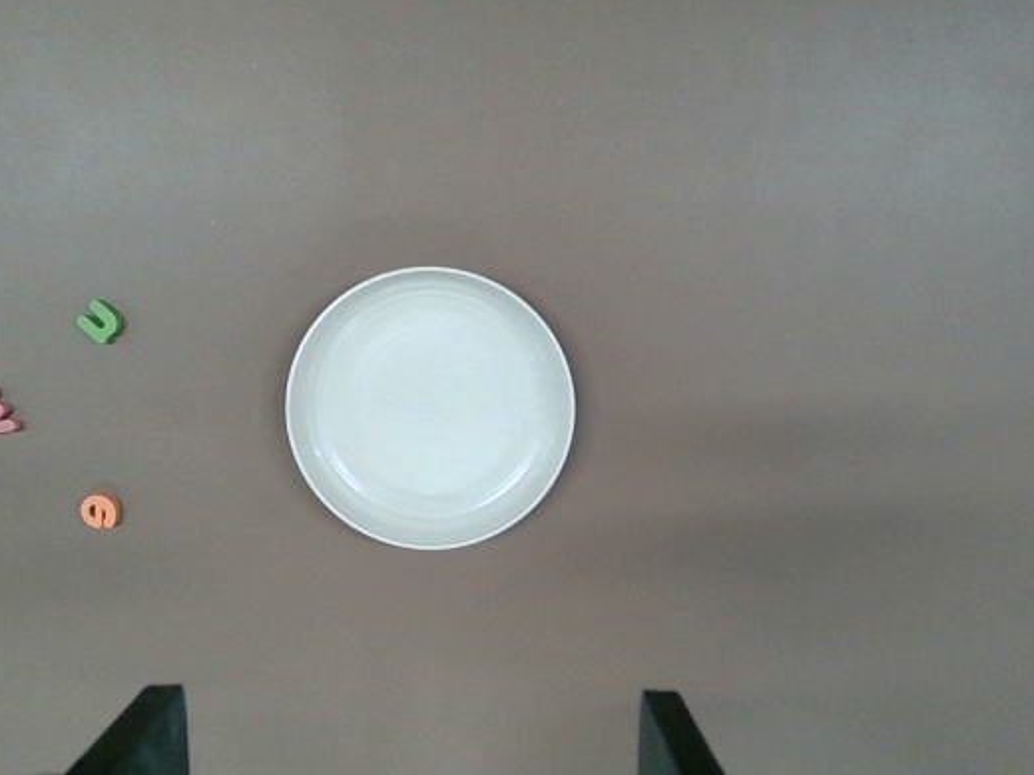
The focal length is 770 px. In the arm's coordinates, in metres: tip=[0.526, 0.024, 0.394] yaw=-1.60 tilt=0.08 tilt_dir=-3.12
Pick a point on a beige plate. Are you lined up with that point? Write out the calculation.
Beige plate: pixel (431, 407)
Where the gripper would land: (447, 402)
Error right in the image ≈ -0.011 m
Error up in the image ≈ -0.003 m
Image right, in the arm's axes = (cos(yaw), sin(yaw)) = (cos(-1.60), sin(-1.60)) = (-0.029, -1.000)
Image up, in the arm's axes = (-sin(yaw), cos(yaw)) = (1.000, -0.029)
Move = error right · image right + error up · image up = -0.011 · (-0.029, -1.000) + (-0.003) · (1.000, -0.029) = (-0.003, 0.011) m
Target = tip + move = (0.526, 0.024) + (-0.003, 0.011) = (0.523, 0.035) m
Distance to move = √((-0.003)² + 0.011²) = 0.011 m
Lined up (within 0.02 m)? 0.011 < 0.02, so yes
